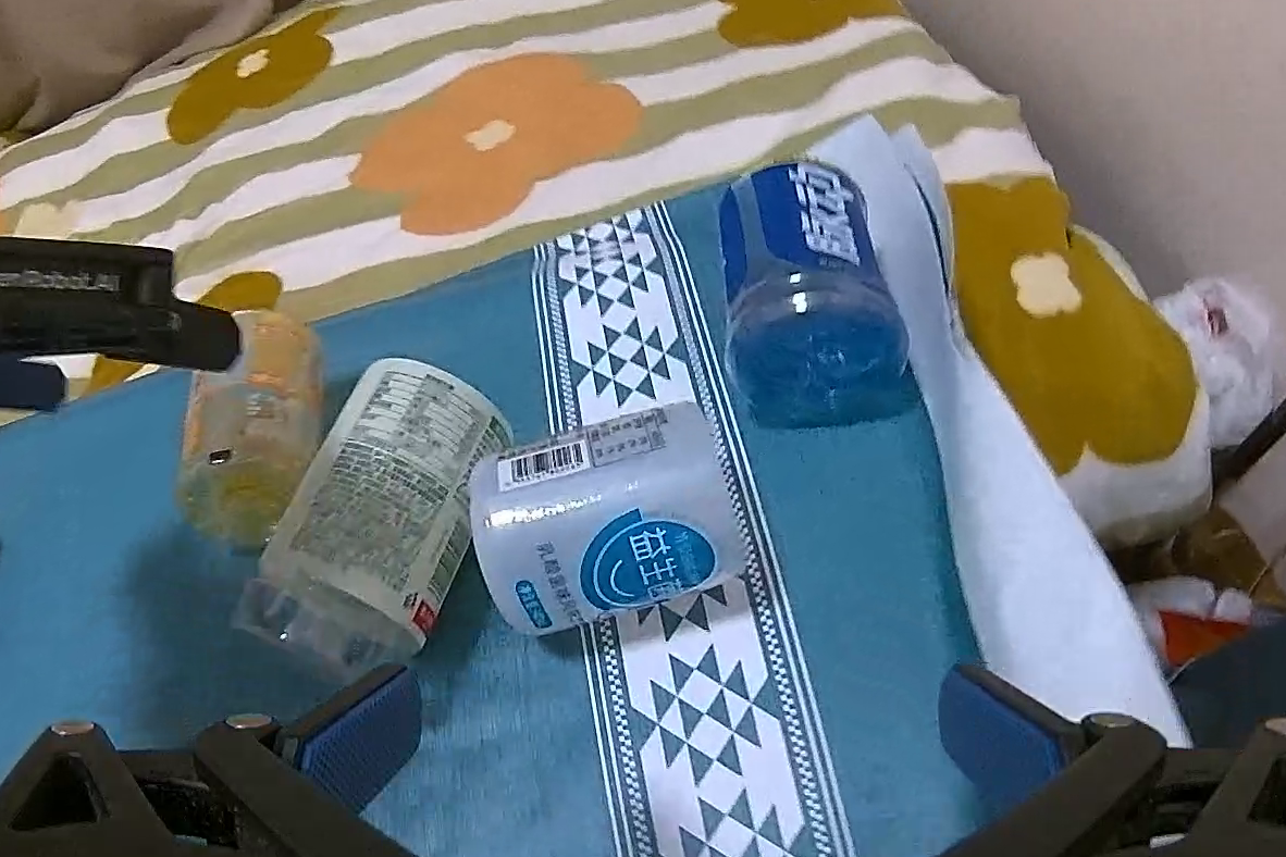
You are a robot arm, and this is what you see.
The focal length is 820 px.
the on-screen vertical direction for getting the white cup @ (373, 513) to the dark blue cup @ (807, 296) is up
With respect to the teal cloth @ (824, 508), the pale blue cup @ (602, 519) is positioned to the left in the frame.
Moving the teal cloth @ (824, 508) over to the orange cup @ (248, 437) requires a horizontal shift in the frame to the left.
In camera directions, the white cup @ (373, 513) must be moved to the teal cloth @ (824, 508) by 0.14 m to the right, 0.00 m up and 0.05 m forward.
The way the pale blue cup @ (602, 519) must go, vertically in the frame, to land at the dark blue cup @ (807, 296) is up.
The way the orange cup @ (248, 437) must go, vertically in the frame, to land at the dark blue cup @ (807, 296) is up.
From the camera's view, relative to the dark blue cup @ (807, 296), the orange cup @ (248, 437) is on the left.
